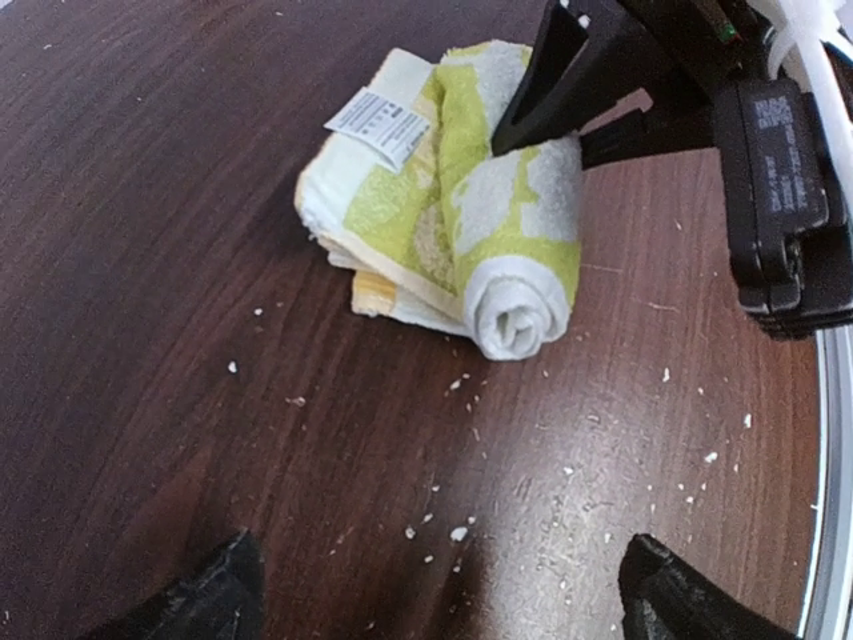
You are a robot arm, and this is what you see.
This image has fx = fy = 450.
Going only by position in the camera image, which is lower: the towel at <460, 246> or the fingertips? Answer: the fingertips
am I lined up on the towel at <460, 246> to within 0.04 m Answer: nope
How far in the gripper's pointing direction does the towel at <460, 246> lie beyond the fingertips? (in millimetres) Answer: about 67 mm
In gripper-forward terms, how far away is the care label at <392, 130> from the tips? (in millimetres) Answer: about 112 mm
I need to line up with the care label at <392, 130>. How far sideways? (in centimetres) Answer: 1.9 cm to the left
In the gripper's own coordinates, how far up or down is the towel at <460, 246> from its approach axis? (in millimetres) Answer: 56 mm up
